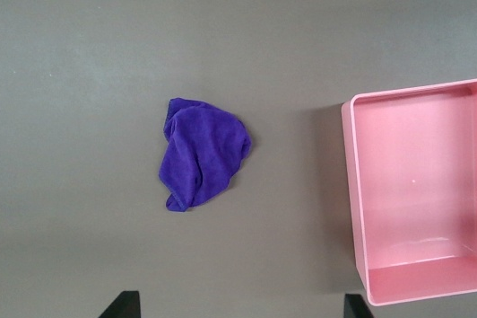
Could you tell me the width of the rumpled purple cloth? Give it in cm.
12.5
Could you tell me how far apart the rumpled purple cloth at pixel x=202, y=164 and the pink bin at pixel x=356, y=200 really are? Give it in cm.
25.2
